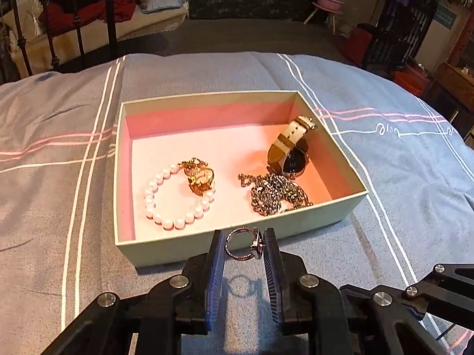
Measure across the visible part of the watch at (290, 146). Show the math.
Physical span: about 6.2 cm
Opposite edges: (282, 174), (301, 115)
Span in the image = sqrt((301 - 282)^2 + (174 - 115)^2) = 62 px
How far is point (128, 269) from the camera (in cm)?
16.6
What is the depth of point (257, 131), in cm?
28.6
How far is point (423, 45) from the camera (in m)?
1.778
